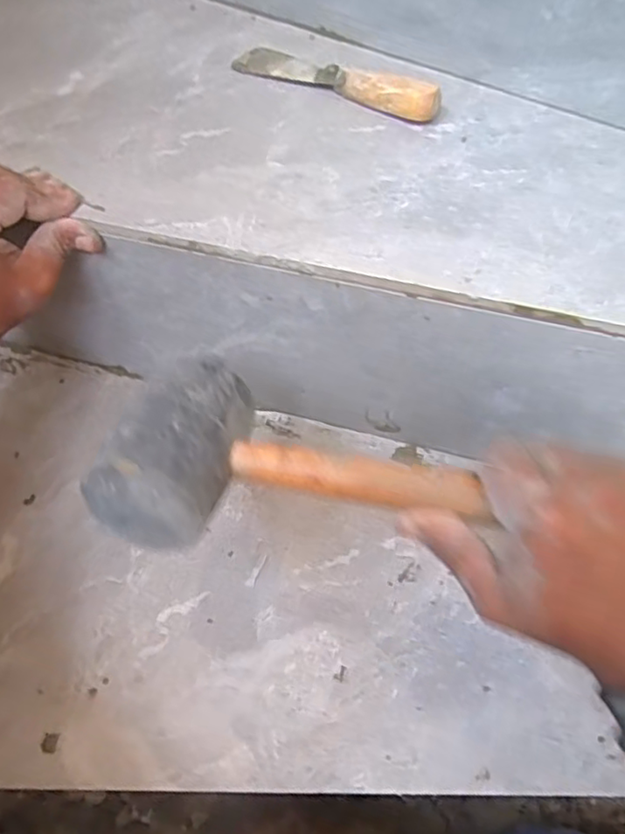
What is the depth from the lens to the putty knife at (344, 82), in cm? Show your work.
Edge pixels: (233, 60), (439, 111)
Physical span parallel to the image plane ≈ 15.8 cm
Span in the image = sqrt((439 - 233)^2 + (111 - 60)^2) = 212 px
Focal length ≈ 620 px
Depth = focal length * physical span / span in the image = 620 * 15.8 / 212 = 46.2 cm
